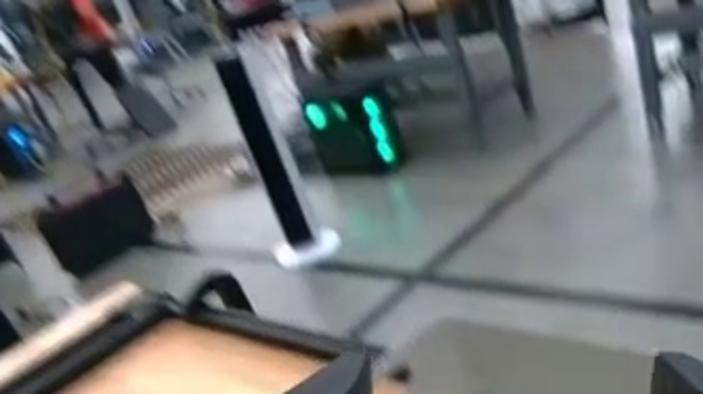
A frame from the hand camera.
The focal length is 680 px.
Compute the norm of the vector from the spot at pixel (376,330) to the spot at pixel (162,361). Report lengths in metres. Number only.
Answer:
1.49
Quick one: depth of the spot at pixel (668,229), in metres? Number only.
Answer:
2.23
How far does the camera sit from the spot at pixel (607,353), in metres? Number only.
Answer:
0.39
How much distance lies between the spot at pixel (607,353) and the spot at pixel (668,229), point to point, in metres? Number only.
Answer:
2.07
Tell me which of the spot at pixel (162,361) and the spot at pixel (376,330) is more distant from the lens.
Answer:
spot at pixel (376,330)
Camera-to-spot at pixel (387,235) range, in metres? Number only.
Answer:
2.86
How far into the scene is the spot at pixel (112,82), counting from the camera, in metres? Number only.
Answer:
4.90
